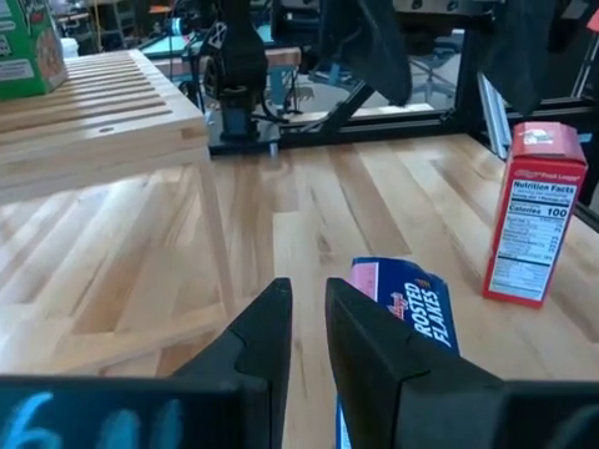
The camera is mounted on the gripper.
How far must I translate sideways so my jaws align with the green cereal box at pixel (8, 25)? Maybe 8.4 inches left.
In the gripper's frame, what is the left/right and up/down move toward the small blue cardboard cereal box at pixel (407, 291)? Move 1.6 inches right and 0.8 inches down.
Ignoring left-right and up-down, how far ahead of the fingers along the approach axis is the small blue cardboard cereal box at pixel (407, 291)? Close to 1.6 inches.
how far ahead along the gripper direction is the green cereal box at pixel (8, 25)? Approx. 9.5 inches.
